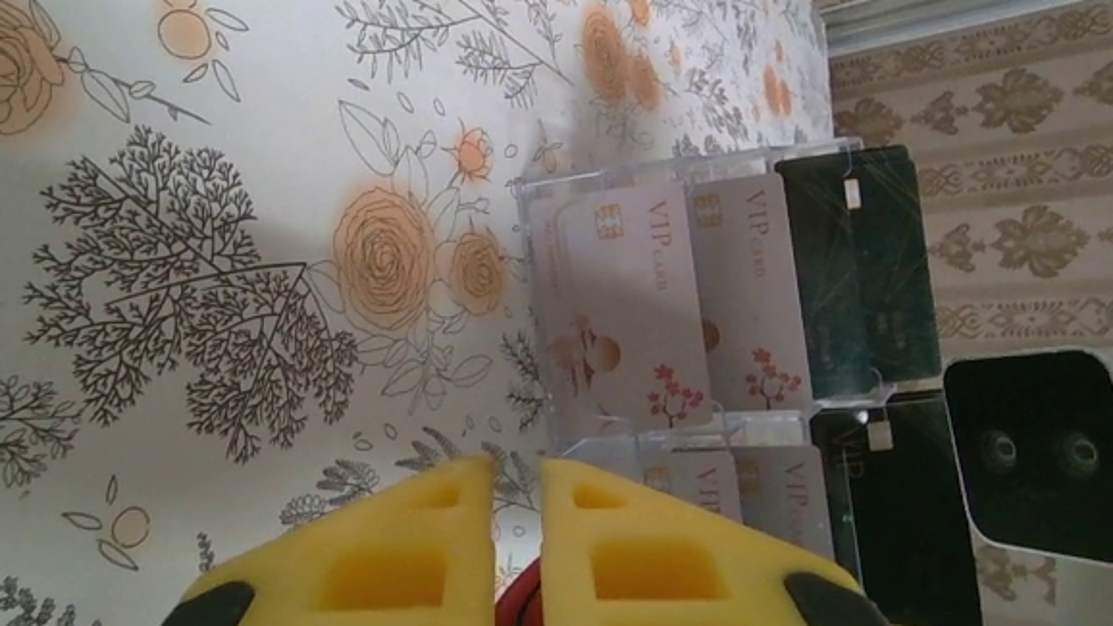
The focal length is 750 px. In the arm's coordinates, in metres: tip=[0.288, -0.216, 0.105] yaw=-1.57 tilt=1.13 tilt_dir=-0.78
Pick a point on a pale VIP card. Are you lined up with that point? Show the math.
Pale VIP card: pixel (738, 216)
Spot straight below the gripper: (124, 468)
Error right in the image ≈ 0.183 m
Error up in the image ≈ 0.076 m
Image right, in the arm's axes = (cos(yaw), sin(yaw)) = (cos(-1.57), sin(-1.57)) = (0.001, -1.000)
Image up, in the arm's axes = (-sin(yaw), cos(yaw)) = (1.000, 0.001)
Move = error right × image right + error up × image up = 0.183 × (0.001, -1.000) + 0.076 × (1.000, 0.001) = (0.076, -0.183) m
Goal = tip + move = (0.288, -0.216) + (0.076, -0.183) = (0.364, -0.399) m
Distance to move = √(0.076² + (-0.183)²) = 0.198 m
Lined up (within 0.02 m)? 0.198 ≥ 0.02, so no
